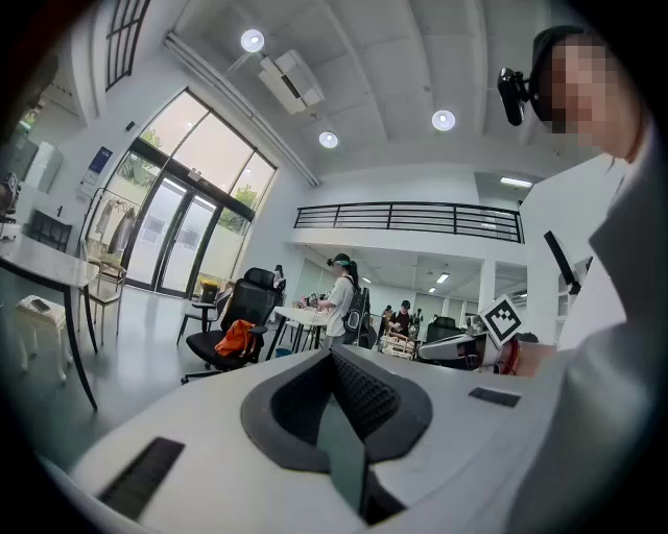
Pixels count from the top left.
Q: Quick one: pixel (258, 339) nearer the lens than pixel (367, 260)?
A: yep
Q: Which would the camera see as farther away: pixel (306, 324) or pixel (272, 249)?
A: pixel (272, 249)
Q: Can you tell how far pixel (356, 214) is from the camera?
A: 4.00 metres
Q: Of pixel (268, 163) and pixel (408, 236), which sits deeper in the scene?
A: pixel (268, 163)
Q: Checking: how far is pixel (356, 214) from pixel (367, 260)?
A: 1.57 metres
